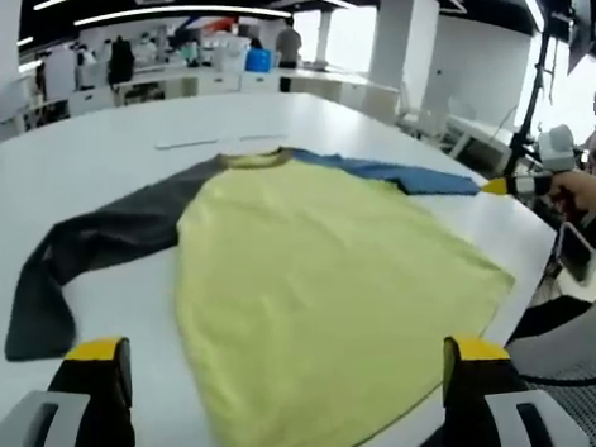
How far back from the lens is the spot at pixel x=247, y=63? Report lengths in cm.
In camera coordinates, the spot at pixel x=247, y=63 has a depth of 228.0cm.
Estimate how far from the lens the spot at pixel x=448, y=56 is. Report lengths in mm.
The estimated depth of the spot at pixel x=448, y=56 from the camera is 3482mm.
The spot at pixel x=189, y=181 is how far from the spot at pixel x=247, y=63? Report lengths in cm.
The segment joining the spot at pixel x=247, y=63 and the spot at pixel x=189, y=181 has a length of 246.4cm.
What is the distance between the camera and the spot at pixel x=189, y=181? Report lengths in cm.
The estimated depth of the spot at pixel x=189, y=181 from the camera is 36.0cm.
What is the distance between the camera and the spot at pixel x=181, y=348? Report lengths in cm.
The spot at pixel x=181, y=348 appears at a camera distance of 17.1cm.
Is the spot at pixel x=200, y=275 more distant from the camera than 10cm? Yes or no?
yes
